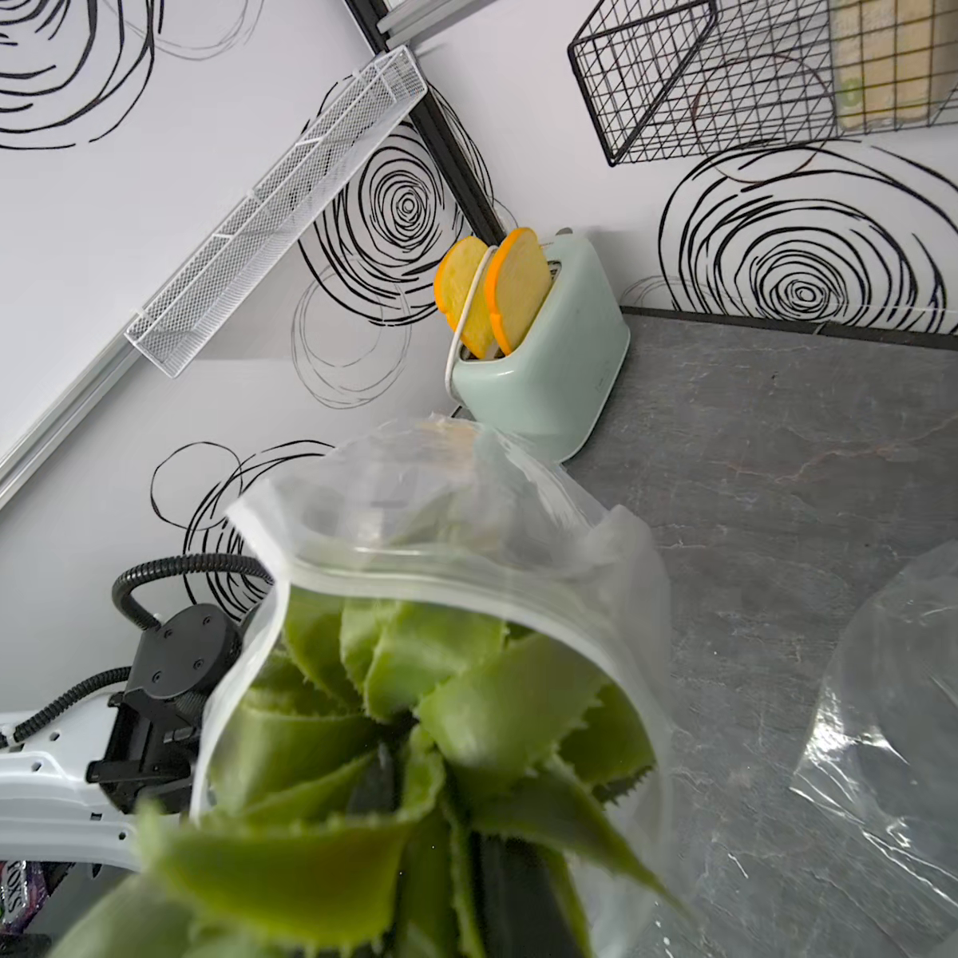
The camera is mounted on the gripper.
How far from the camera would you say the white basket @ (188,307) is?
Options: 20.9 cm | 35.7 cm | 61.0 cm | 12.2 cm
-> 61.0 cm
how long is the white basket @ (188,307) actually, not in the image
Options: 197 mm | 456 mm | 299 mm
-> 456 mm
